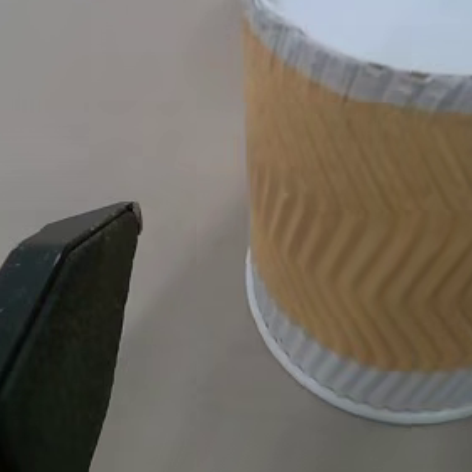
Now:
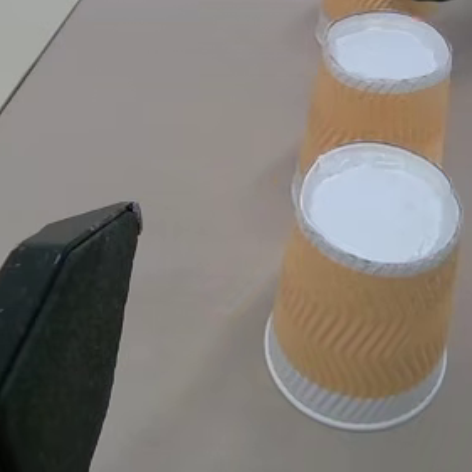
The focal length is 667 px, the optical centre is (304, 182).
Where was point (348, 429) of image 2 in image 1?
[402, 421]
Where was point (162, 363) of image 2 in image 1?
hidden
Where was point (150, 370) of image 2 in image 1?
hidden
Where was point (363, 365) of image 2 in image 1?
[425, 317]
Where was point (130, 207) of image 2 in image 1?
on the gripper
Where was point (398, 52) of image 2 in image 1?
out of view
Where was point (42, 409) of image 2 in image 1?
on the gripper
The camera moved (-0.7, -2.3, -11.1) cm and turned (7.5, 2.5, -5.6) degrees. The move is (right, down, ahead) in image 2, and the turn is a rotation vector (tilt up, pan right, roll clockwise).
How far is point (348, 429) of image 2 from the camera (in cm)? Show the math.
In image 1: (402, 421)
Lens distortion: small
Without the rotation = (402, 421) rotated by (-7.5, -2.5, 5.6) degrees = (348, 531)
Shift in y = 531 − 429 = 102 px
Pixels from centre = 531 − 182 = 349 px
Depth = (focal length × move down − pixels from centre × move ahead) / shift = (667 × (-2.3) − 349 × (-11.1)) / 102 = (-1534.1 − (-3873.9)) / 102 = 2339.8 / 102 = 22.9 cm
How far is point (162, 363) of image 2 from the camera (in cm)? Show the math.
In image 1: hidden, so can't triangulate
Depth by eye ≈ 25.0 cm
